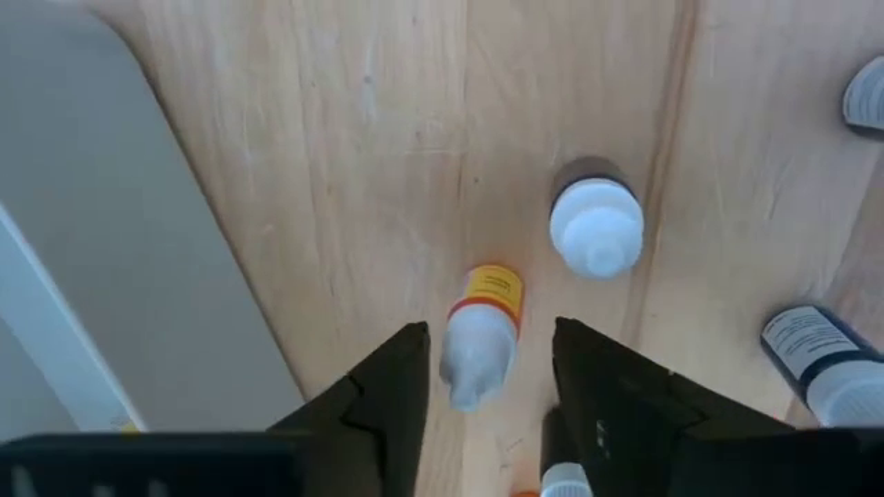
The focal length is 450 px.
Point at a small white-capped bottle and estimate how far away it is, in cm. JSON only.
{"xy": [486, 311], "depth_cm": 10.2}
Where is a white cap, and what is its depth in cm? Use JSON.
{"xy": [597, 221], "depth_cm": 7.9}
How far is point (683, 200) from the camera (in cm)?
11.0
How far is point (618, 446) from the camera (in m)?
0.073
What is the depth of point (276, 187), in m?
0.134
